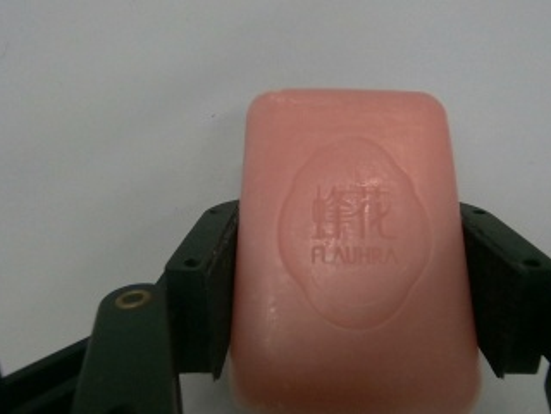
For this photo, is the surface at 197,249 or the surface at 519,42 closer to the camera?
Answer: The surface at 197,249.
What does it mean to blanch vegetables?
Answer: Boil briefly, then chill in ice water
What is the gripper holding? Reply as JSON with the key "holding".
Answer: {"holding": "soap bar"}
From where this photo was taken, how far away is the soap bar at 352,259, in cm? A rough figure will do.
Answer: 8cm.
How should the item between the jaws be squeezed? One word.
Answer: Gently
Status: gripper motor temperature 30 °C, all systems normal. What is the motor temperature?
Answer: 30 °C
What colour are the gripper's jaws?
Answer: The gripper's jaws are black.
